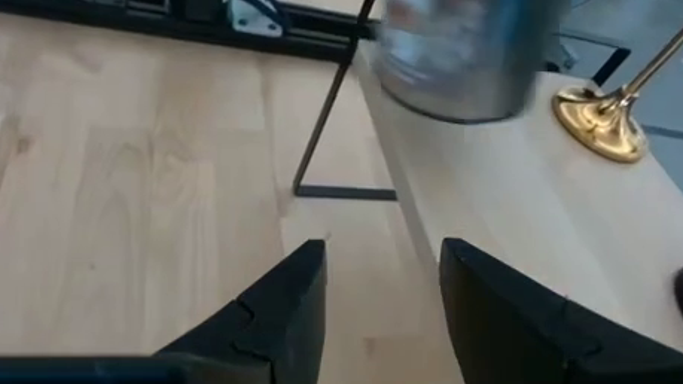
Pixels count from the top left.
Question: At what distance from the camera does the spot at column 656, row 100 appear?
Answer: 2.819 meters

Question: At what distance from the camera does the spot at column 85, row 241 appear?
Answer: 0.309 meters

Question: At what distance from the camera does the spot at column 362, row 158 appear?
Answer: 0.443 meters

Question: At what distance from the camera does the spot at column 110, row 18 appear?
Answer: 0.434 meters

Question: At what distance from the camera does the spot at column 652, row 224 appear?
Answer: 0.268 meters

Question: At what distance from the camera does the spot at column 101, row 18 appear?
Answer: 0.433 meters

